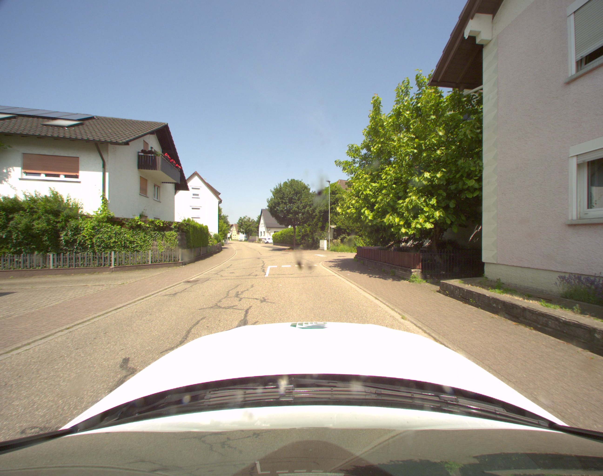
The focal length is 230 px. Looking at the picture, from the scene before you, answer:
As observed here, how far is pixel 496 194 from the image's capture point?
18.6ft

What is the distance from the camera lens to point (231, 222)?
225 feet

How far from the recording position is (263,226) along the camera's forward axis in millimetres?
65348

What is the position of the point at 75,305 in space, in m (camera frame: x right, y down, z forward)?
(-5.41, 1.59, 5.31)

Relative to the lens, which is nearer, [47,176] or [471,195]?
[471,195]

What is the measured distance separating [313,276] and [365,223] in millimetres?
2919

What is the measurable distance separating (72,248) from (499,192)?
15.8m

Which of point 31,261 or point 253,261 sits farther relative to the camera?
point 253,261

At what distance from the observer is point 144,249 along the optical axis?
38.2 feet

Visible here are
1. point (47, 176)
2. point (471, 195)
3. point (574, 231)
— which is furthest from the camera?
point (47, 176)

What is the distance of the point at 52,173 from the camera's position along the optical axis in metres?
12.0

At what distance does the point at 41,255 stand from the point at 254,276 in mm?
9402

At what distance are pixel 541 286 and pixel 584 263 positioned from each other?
890 millimetres

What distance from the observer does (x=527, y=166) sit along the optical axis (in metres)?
4.96

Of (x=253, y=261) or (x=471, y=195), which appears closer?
(x=471, y=195)

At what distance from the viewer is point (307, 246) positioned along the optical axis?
31565 millimetres

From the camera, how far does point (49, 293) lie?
6.50 m

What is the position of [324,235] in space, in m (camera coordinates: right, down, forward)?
(2.28, -0.13, 27.25)

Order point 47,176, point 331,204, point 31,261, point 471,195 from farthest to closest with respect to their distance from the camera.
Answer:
point 331,204 > point 47,176 > point 31,261 > point 471,195

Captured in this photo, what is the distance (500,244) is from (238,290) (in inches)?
280

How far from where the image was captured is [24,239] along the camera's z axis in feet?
31.4

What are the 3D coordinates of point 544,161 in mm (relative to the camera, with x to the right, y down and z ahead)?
(4911, -1523, 4645)

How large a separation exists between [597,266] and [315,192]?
24.0 meters
